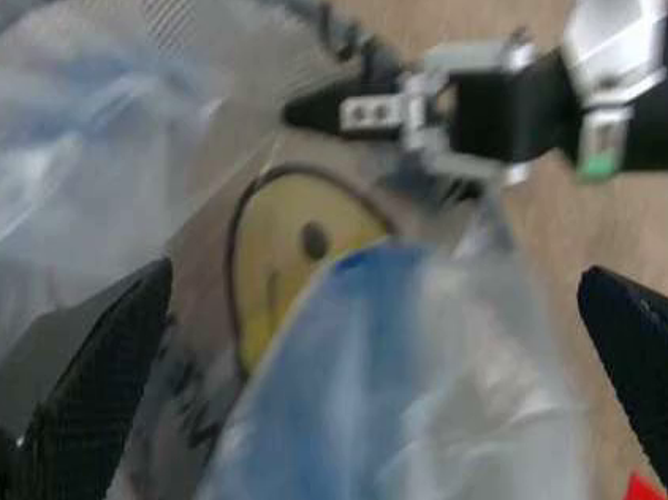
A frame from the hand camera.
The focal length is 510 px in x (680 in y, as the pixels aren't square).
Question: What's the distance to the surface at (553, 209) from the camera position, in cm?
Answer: 74.7 centimeters

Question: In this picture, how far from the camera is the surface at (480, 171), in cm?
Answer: 21.1 centimeters

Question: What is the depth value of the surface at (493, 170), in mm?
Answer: 207 millimeters

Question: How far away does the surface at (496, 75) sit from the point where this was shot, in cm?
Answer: 19.6 centimeters

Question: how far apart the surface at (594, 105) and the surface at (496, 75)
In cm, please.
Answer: 3.6 centimeters

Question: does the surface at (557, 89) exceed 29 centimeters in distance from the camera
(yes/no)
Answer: no

